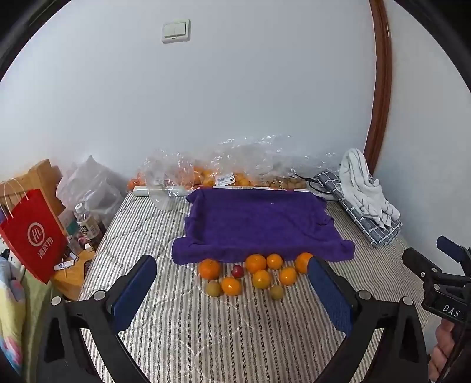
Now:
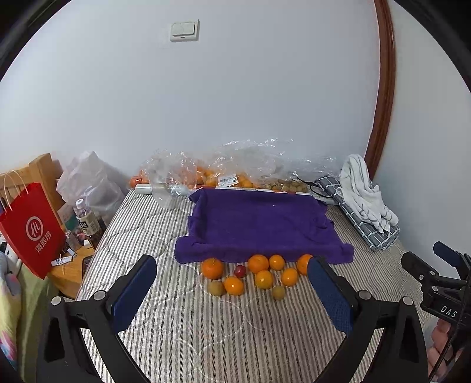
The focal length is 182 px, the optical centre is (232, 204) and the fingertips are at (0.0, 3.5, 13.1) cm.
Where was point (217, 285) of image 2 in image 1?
[214, 286]
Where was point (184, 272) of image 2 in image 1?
[182, 273]
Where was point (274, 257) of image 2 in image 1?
[272, 257]
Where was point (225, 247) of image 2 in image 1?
[223, 247]
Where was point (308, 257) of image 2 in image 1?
[308, 255]
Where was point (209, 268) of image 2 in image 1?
[206, 269]
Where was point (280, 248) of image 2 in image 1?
[279, 246]
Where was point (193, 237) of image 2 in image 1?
[190, 238]
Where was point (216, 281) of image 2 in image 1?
[213, 281]
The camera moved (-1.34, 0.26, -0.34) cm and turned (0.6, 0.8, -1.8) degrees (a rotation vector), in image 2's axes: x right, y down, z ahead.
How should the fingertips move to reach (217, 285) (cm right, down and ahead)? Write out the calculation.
Same point in image 1: (214, 286)
Lens distortion: small
Without the rotation = (214, 286) rotated by (-0.6, -0.8, 1.8) degrees = (209, 288)
Parallax in x = 209 - 217 = -8 px, too small to triangulate
Estimated depth ≈ 28.0 cm
Right of the camera ≈ -2.6 cm
Down from the camera ≈ 13.5 cm
Offset = (right, down, depth) - fingertips = (-2.6, 13.5, 28.0) - (0.0, 3.5, 13.1) = (-2.6, 10.0, 14.9) cm
Is that point where the fingertips would close? no
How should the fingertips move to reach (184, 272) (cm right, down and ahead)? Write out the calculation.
Same point in image 1: (182, 273)
Lens distortion: small
Without the rotation = (182, 273) rotated by (-0.6, -0.8, 1.8) degrees = (177, 274)
Parallax in x = 177 - 184 = -7 px, too small to triangulate
Estimated depth ≈ 31.6 cm
Right of the camera ≈ -9.0 cm
Down from the camera ≈ 12.8 cm
Offset = (right, down, depth) - fingertips = (-9.0, 12.8, 31.6) - (0.0, 3.5, 13.1) = (-9.0, 9.3, 18.5) cm
Is that point where the fingertips would close? no
